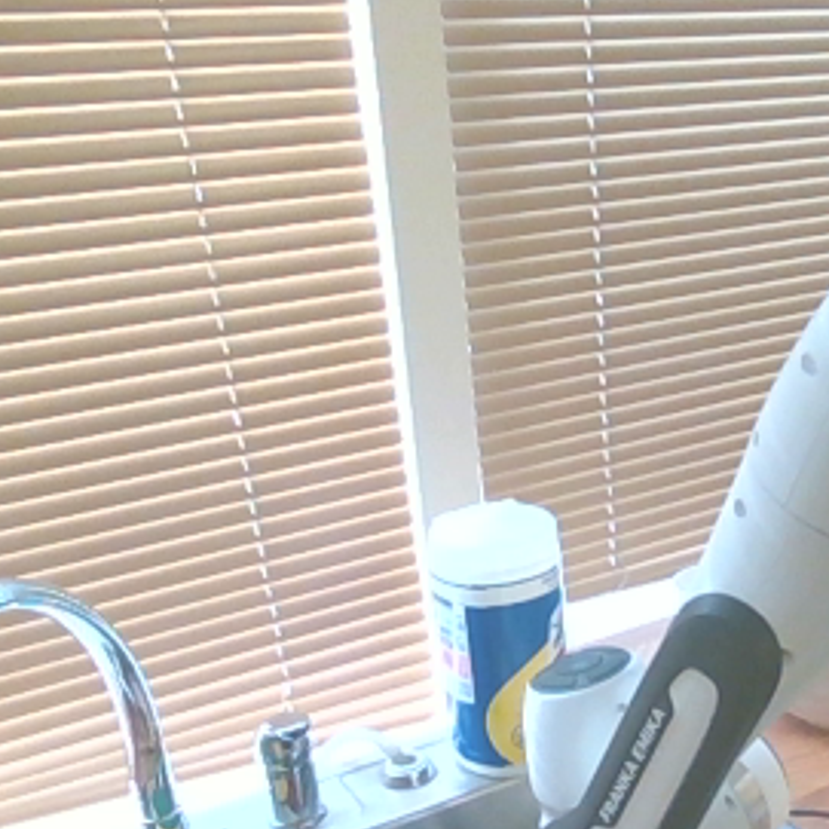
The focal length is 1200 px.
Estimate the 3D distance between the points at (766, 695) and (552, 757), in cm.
22.3
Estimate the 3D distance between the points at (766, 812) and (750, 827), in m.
0.017
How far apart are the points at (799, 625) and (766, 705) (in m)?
0.043
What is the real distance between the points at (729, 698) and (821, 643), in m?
0.051
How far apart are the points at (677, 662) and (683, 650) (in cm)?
0.8
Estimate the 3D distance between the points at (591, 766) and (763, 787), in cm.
10.9
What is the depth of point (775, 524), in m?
0.569
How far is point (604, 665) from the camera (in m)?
0.768
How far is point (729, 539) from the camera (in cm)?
59.0
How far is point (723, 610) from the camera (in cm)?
57.7
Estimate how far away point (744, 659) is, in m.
0.572
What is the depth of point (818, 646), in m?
0.577
